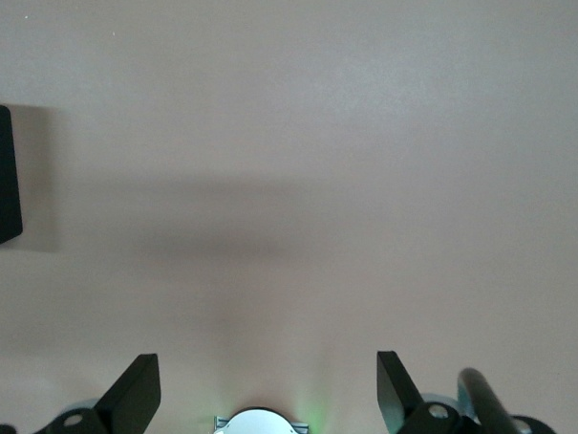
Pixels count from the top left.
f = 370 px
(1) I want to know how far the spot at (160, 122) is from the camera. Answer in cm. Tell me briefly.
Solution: It's 59.8 centimeters away.
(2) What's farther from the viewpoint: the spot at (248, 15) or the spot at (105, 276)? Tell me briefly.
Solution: The spot at (105, 276) is further away.
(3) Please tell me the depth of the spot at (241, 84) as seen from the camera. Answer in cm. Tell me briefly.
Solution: The depth is 57.5 centimeters.
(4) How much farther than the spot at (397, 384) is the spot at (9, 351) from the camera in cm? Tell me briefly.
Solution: I'd say 60.7 centimeters.
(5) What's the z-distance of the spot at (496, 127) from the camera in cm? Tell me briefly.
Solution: Maybe 56.1 centimeters.
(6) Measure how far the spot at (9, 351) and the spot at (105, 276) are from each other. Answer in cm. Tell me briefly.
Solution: Around 27.6 centimeters.
